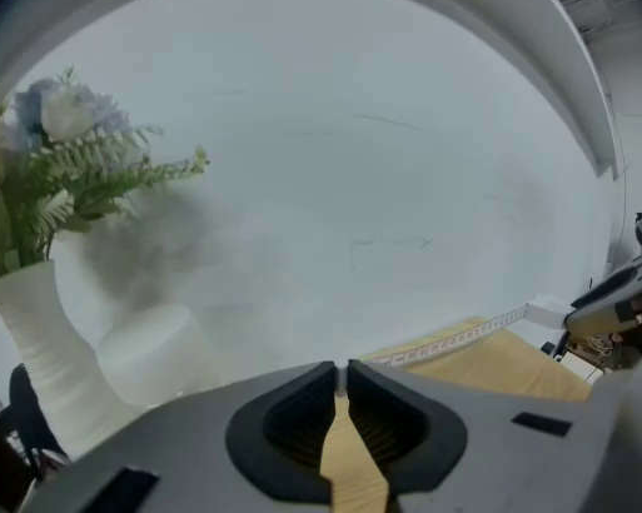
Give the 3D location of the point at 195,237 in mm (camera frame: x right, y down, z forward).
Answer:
(-123, -20, 170)

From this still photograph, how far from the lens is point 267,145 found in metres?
0.168

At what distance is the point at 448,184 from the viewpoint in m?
0.213

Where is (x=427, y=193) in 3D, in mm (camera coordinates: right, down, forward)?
(130, -80, 209)

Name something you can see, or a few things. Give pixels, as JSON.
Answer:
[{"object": "case", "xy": [552, 314]}, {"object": "tape", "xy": [459, 335]}]

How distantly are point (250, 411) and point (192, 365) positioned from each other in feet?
0.668

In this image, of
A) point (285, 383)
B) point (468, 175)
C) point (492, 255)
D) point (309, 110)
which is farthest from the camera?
point (492, 255)

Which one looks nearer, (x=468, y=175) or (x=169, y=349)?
(x=169, y=349)

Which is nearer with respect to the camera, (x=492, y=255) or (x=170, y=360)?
(x=170, y=360)

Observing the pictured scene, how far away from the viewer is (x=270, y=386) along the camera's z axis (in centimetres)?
6.9

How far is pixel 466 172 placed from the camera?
0.707ft

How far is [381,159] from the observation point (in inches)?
7.53

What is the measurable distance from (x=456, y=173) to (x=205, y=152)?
29.7 cm

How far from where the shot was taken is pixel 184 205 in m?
0.162

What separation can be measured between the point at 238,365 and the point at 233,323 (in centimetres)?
6.0

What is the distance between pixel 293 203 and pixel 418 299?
0.658 ft

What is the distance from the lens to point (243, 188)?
171 millimetres

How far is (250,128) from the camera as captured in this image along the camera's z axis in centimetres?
16.1
